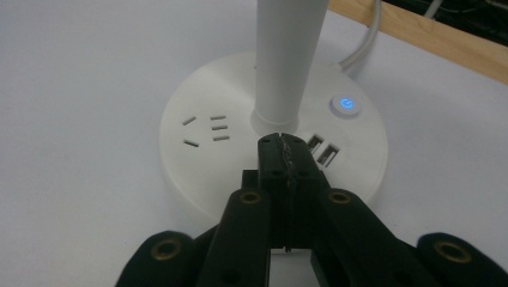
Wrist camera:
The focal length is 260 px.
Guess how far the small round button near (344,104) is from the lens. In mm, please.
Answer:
About 138 mm.
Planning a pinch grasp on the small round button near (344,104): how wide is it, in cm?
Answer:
I'd estimate 1.5 cm.
